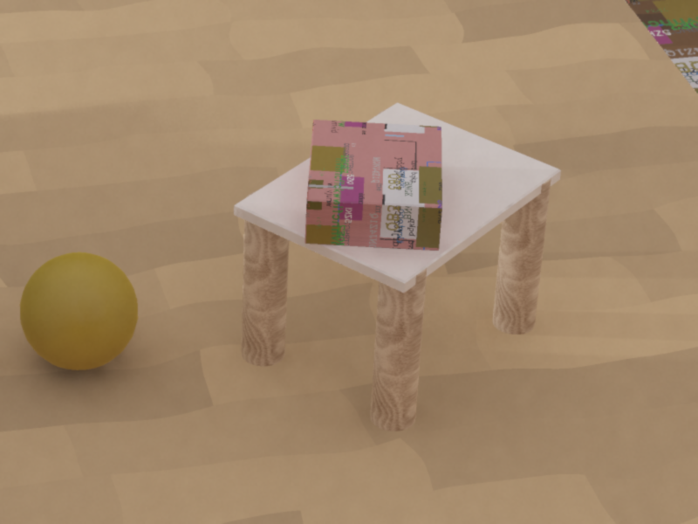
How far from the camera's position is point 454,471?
49.23 inches

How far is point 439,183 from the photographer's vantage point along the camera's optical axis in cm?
124.3

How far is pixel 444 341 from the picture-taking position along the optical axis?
135.2 centimetres

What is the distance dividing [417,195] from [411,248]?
29 mm

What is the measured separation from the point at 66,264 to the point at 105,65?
1.166 feet

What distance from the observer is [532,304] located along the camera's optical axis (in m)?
1.353

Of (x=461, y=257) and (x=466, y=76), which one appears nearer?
(x=461, y=257)

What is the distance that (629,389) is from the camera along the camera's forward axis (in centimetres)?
132.0

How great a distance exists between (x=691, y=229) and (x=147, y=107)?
37.8cm

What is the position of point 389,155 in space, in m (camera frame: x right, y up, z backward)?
(0.022, 0.058, -1.266)

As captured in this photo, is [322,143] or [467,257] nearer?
[322,143]

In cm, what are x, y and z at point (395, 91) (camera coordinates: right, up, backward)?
(3.2, 11.9, -159.8)

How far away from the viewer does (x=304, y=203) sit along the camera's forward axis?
1274mm

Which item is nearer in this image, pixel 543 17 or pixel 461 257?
pixel 461 257

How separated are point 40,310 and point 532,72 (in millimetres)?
493

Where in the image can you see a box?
(374,185)

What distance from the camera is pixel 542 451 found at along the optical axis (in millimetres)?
1268

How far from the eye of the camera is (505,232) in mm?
1328
